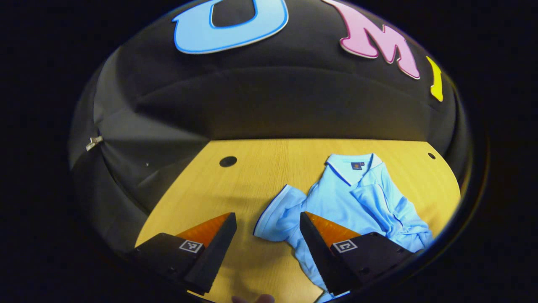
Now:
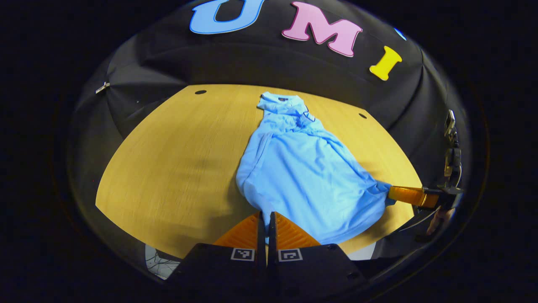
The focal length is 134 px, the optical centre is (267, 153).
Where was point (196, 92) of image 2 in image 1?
[220, 158]
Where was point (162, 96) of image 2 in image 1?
[176, 157]
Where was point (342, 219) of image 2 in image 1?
out of view
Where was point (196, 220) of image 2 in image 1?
out of view
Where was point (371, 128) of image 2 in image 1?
[441, 175]
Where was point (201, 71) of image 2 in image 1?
[222, 120]
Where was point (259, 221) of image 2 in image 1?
on the gripper
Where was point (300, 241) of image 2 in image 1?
on the gripper
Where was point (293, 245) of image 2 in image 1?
on the gripper
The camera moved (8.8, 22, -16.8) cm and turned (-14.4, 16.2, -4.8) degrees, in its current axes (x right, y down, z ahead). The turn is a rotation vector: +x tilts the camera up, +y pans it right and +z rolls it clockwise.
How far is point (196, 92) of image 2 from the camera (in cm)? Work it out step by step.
In image 1: (220, 158)
Lens distortion: too large to triangulate
Estimated depth ≈ 47.6 cm
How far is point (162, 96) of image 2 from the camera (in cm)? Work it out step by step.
In image 1: (176, 157)
Lens distortion: too large to triangulate
Estimated depth ≈ 47.0 cm
